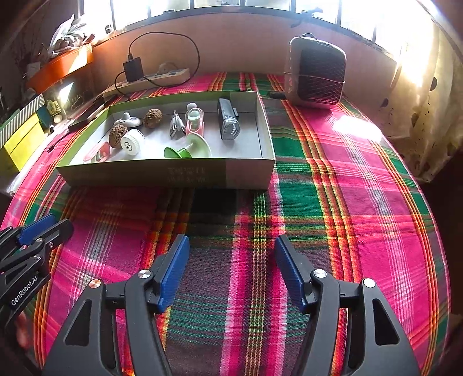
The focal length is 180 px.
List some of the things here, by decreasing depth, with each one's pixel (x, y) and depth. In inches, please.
- white power strip: [178, 76]; 13.7 in
- black power adapter: [133, 68]; 13.0 in
- small portable heater: [314, 71]; 8.4 in
- brown walnut: [153, 118]; 8.1 in
- pink plastic toy: [195, 124]; 7.3 in
- black bicycle light: [228, 116]; 7.2 in
- brown walnut: [118, 131]; 7.1 in
- white round plastic cap: [132, 141]; 6.7 in
- pink plastic toy: [100, 152]; 6.5 in
- green plastic suction cup: [198, 147]; 6.0 in
- shallow cardboard box: [247, 161]; 5.1 in

